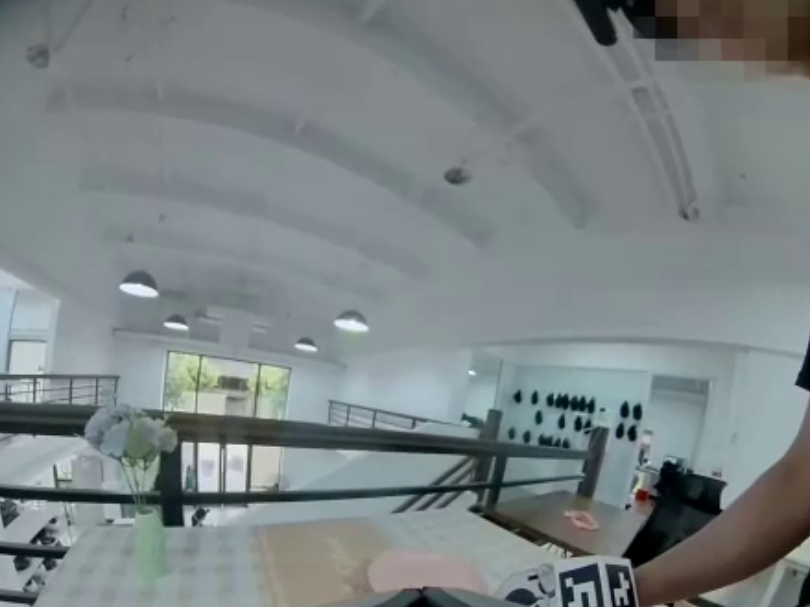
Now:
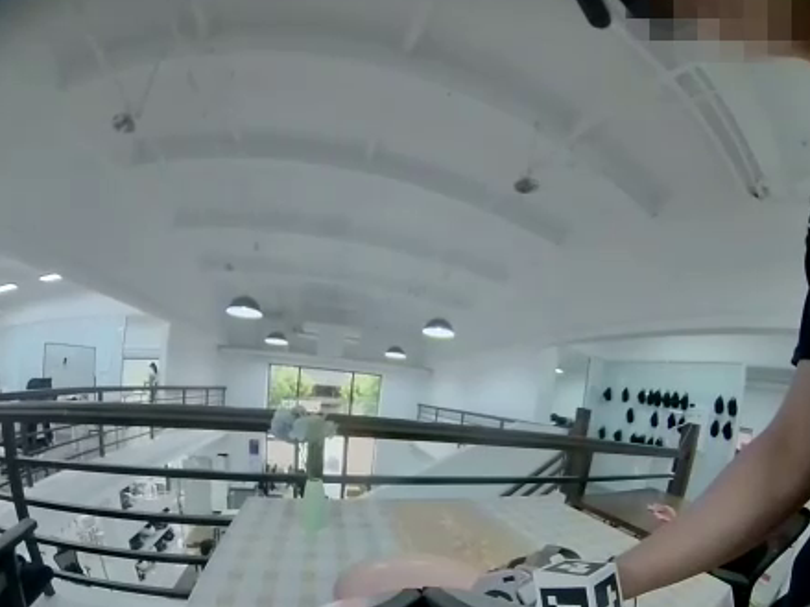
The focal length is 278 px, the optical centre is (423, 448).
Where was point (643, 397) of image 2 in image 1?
[551, 400]
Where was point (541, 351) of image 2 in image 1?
[456, 351]
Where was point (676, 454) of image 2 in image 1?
[585, 456]
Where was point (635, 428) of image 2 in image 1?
[543, 430]
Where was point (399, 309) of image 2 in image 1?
[312, 298]
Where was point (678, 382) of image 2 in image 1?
[585, 387]
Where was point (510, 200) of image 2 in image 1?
[437, 192]
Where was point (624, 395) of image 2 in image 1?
[533, 398]
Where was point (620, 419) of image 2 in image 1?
[529, 421]
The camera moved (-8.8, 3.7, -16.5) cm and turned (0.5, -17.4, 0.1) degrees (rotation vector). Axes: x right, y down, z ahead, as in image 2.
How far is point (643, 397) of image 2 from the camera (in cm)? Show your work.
Same point in image 1: (551, 400)
Lens distortion: too large to triangulate
Depth by eye ~ 364.1 cm
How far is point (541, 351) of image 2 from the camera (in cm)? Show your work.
Same point in image 1: (456, 351)
Lens distortion: too large to triangulate
Depth by eye ~ 387.7 cm
